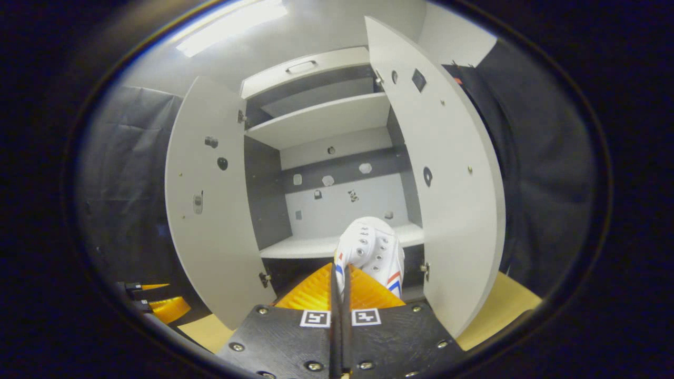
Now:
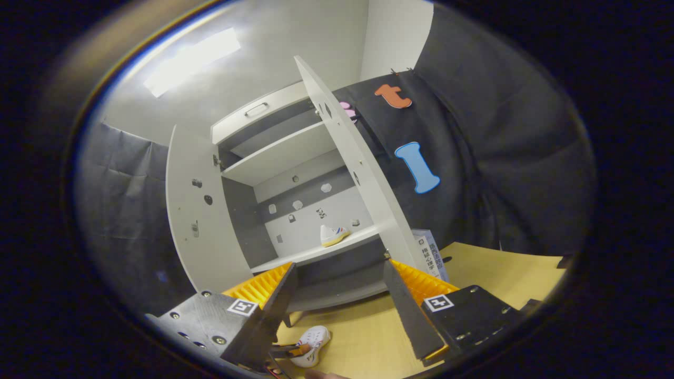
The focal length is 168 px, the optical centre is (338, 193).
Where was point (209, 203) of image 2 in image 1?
[223, 168]
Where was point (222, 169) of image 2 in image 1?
[247, 127]
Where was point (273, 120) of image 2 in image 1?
[318, 81]
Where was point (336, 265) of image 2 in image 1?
hidden
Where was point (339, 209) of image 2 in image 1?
[374, 195]
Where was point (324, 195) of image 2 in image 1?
[360, 175]
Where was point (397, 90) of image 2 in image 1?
[459, 83]
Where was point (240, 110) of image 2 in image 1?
[281, 66]
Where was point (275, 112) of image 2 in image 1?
[323, 73]
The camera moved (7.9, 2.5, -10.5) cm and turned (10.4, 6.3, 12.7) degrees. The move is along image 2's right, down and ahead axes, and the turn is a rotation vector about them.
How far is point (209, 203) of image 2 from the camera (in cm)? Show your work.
In image 1: (223, 168)
Lens distortion: too large to triangulate
Depth ≈ 44.5 cm
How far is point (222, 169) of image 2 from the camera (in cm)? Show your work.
In image 1: (247, 127)
Lens distortion: too large to triangulate
Depth ≈ 60.1 cm
